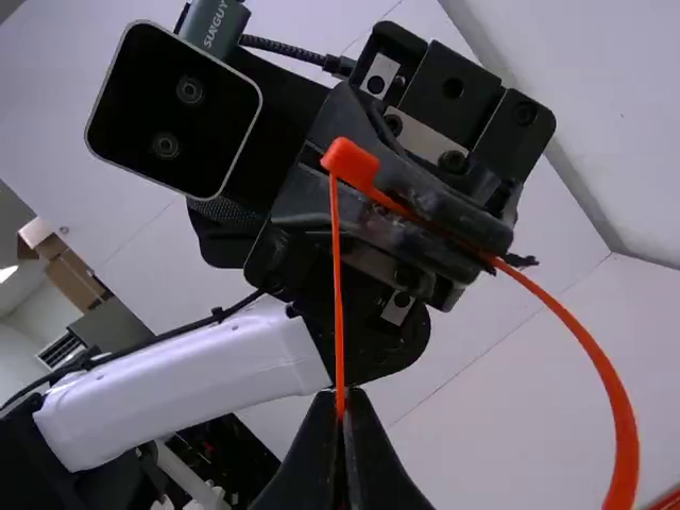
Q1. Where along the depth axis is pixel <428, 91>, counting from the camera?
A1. 134 mm.

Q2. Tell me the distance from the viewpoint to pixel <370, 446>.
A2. 66 mm.

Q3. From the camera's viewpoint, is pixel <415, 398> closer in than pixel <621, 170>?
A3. Nope.

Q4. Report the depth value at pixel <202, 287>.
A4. 770 mm.

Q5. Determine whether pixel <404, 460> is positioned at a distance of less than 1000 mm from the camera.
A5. Yep.

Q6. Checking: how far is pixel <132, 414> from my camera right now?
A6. 249 mm.

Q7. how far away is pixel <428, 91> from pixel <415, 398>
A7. 781 mm.

